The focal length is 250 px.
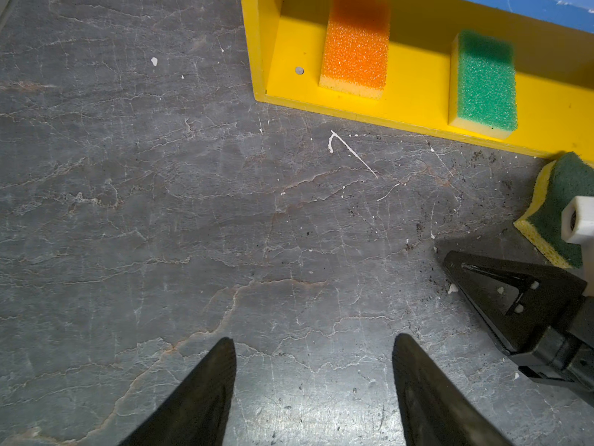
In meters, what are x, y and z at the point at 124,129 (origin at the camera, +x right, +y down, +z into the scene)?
(-0.167, -0.086, 0.254)

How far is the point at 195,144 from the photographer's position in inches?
10.03

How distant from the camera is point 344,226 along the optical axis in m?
0.246

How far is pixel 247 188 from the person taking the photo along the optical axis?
24.8cm

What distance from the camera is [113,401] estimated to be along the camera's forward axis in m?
0.207

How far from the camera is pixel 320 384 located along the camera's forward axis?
215 mm

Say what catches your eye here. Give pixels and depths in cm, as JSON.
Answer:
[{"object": "bright green sponge", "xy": [485, 81], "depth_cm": 25.6}, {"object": "orange sponge", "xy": [356, 42], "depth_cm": 25.5}]

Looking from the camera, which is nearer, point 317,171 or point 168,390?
point 168,390

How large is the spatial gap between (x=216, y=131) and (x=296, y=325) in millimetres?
193

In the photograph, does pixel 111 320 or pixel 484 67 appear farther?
pixel 484 67

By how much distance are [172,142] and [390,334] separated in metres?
0.271

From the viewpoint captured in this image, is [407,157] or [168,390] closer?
[168,390]

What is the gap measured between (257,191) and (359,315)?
0.146 m

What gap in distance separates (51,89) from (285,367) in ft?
1.093

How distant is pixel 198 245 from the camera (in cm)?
23.4

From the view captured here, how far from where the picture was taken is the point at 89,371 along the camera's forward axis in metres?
0.210

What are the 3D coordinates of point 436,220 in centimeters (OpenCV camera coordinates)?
(14.8, -0.3, 25.3)

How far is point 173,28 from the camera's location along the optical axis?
0.927 feet
